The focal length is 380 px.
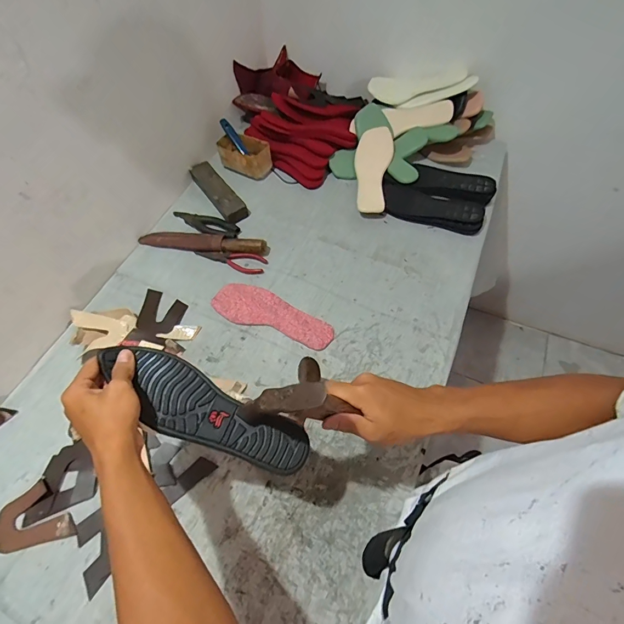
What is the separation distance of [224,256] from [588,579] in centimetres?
71.7

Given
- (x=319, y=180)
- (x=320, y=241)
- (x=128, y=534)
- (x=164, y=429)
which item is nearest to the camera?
(x=128, y=534)

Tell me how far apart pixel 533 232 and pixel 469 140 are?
0.51 m

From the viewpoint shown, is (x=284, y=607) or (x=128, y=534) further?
(x=284, y=607)

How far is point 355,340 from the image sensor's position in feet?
2.24

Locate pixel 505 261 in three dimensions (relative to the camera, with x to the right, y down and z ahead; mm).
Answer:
(668, -175, 1307)

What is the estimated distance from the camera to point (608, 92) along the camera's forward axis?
2.340 ft

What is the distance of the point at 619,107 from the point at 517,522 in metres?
0.91

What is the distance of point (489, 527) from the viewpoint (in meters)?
0.27

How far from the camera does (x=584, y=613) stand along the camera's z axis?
0.18m

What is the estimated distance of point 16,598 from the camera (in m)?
0.50

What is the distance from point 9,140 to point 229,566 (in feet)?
2.18

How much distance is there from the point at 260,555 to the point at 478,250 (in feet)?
2.23

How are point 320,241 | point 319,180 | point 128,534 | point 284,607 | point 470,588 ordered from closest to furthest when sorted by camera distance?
point 470,588 < point 128,534 < point 284,607 < point 320,241 < point 319,180

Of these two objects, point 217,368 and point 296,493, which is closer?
point 296,493

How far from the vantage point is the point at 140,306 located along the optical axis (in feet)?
2.41

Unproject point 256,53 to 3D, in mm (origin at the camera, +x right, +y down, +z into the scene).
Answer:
(-155, -719, 1051)

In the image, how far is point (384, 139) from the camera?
0.86m

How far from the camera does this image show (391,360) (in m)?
0.66

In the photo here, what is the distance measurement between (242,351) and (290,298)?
0.14m

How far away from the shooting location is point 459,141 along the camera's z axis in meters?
0.90

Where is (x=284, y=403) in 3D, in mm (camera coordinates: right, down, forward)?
(-25, 84, 349)

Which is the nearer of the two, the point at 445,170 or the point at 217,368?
the point at 217,368
